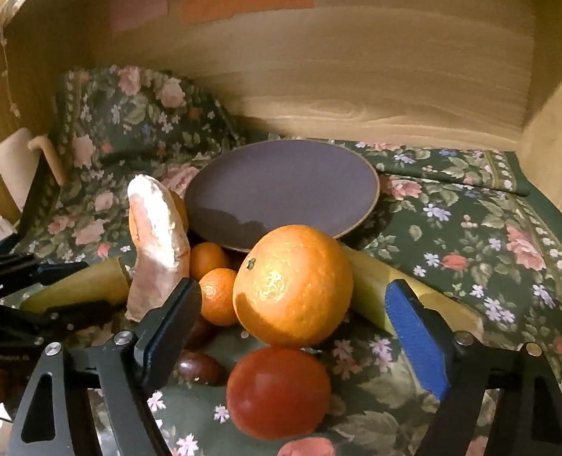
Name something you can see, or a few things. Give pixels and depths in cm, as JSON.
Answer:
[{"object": "plate", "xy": [357, 204], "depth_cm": 23.1}, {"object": "tomato", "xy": [278, 392], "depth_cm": 9.6}]

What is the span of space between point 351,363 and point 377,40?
35.3 cm

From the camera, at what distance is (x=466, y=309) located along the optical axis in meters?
0.121

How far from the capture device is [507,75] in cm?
22.0

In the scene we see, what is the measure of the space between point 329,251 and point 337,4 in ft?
1.061

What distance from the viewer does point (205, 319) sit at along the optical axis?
15.9cm

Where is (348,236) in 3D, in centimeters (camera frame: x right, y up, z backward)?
(5.7, -0.7, -22.4)

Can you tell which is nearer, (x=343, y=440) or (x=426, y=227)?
(x=343, y=440)

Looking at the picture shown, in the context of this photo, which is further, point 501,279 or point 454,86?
point 454,86

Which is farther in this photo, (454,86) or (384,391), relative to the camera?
(454,86)

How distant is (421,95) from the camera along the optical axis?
29.6 cm

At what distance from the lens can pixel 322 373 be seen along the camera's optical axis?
0.108 metres

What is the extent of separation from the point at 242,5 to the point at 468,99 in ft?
1.125

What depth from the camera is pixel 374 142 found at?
0.354 metres

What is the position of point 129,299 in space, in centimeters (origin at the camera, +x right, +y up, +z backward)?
(-11.1, -5.4, -17.1)

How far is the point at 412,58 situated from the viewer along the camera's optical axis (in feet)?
0.877

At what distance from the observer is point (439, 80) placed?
271mm

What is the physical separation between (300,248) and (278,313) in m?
0.031
